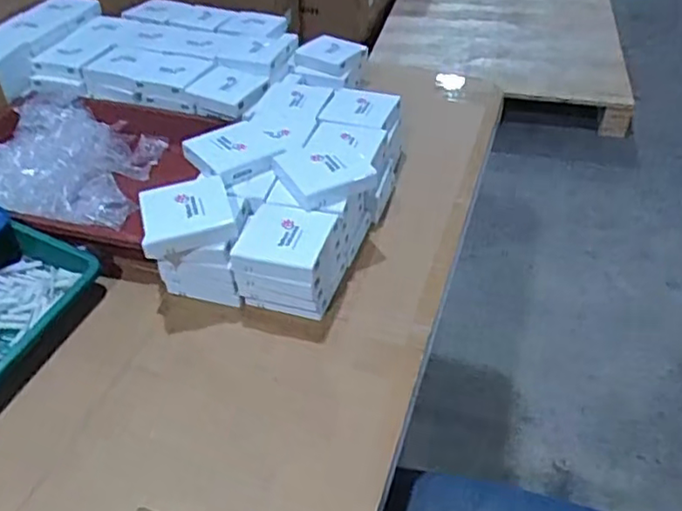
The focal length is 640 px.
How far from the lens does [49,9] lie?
1044mm

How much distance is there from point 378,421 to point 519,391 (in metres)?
1.015

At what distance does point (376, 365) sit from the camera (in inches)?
24.23

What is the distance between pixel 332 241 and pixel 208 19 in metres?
0.579

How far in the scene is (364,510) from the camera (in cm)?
50.4

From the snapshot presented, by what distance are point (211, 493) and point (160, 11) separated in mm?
853

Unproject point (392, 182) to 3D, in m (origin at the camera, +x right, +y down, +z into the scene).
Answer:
(0.065, -0.092, 0.805)

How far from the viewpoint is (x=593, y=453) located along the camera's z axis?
136.0 cm

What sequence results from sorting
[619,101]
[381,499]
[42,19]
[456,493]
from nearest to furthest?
[381,499]
[456,493]
[42,19]
[619,101]

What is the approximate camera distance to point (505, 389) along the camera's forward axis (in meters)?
1.492

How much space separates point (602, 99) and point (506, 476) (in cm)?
162.6

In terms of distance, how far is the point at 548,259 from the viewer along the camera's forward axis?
1.833 metres

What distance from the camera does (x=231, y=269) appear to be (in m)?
0.635

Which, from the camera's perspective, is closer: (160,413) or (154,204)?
(160,413)

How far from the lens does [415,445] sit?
53.83 inches

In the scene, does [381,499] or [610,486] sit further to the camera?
[610,486]

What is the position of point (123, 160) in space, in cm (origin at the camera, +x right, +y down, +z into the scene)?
(-29.6, -13.0, 87.0)

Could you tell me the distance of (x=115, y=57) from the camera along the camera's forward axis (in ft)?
3.151

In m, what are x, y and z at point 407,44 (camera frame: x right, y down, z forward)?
(0.266, -0.839, 2.549)

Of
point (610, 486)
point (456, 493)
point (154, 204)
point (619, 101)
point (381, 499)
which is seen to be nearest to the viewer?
point (381, 499)

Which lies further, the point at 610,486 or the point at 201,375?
the point at 610,486

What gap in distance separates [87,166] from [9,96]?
21.7cm

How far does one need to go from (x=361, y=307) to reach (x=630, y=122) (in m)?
2.177
